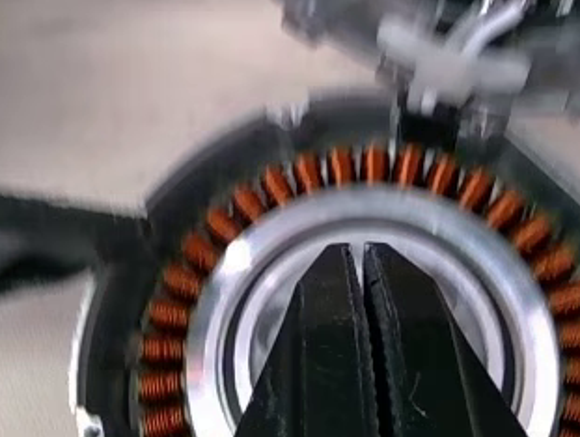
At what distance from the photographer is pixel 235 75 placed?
168mm

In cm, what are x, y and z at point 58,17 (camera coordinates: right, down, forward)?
(-5.9, -5.1, 18.4)

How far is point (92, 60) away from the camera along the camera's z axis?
17.6 cm

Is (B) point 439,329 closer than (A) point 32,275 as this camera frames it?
Yes

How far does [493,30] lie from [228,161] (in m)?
0.049

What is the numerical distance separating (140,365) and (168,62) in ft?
0.260

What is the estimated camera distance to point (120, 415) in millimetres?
117

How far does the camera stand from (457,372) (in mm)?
71

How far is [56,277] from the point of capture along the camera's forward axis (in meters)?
0.115

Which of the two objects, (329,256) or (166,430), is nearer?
(329,256)

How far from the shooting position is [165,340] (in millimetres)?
122

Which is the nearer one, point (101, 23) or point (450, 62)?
point (450, 62)

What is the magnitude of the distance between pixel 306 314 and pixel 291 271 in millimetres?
44

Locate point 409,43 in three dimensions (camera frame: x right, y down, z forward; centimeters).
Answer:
(1.9, -2.7, 11.4)

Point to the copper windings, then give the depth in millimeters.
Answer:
(174, 355), 121 millimeters

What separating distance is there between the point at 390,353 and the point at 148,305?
60mm

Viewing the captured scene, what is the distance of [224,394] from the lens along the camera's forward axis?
0.116 metres

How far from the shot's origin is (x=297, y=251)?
0.405ft
